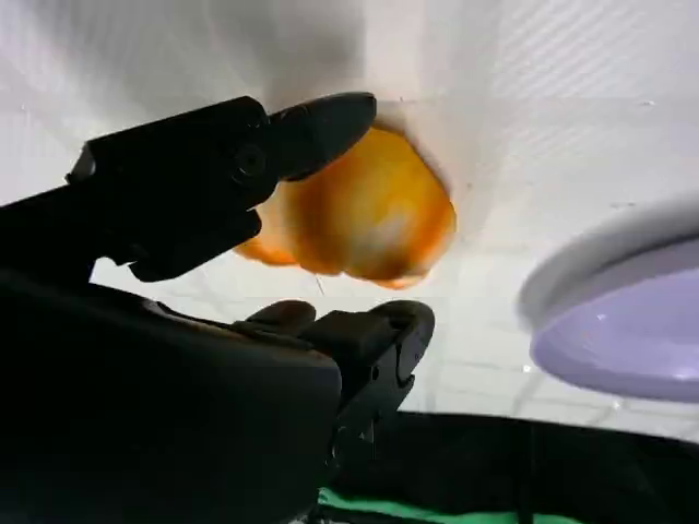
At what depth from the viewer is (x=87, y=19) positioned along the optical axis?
147 millimetres

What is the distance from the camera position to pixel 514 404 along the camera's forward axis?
0.444 metres

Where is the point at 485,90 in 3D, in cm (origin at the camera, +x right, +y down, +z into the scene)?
(4.6, -6.0, 14.4)

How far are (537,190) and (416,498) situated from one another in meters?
0.757

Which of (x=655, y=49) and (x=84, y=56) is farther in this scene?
(x=84, y=56)

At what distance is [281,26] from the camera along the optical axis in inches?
5.40

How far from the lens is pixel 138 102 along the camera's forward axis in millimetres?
175

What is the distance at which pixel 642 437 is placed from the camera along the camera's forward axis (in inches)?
30.76

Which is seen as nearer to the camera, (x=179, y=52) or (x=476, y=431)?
(x=179, y=52)

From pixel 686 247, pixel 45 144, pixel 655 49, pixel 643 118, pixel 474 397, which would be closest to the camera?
pixel 655 49

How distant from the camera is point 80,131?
196mm

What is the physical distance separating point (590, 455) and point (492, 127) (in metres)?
0.828

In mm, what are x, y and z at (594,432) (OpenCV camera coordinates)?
(456, 312, 790)

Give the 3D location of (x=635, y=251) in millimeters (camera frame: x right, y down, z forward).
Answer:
(137, -7, 204)

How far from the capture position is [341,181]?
0.499ft

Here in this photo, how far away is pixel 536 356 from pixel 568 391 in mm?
161

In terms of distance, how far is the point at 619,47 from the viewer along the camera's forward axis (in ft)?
0.408

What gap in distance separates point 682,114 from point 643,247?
78 mm

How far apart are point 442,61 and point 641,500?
897 mm

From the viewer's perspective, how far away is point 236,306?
33.3 cm

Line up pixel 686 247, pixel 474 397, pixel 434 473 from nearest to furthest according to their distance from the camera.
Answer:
pixel 686 247 → pixel 474 397 → pixel 434 473

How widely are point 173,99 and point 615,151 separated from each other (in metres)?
0.171
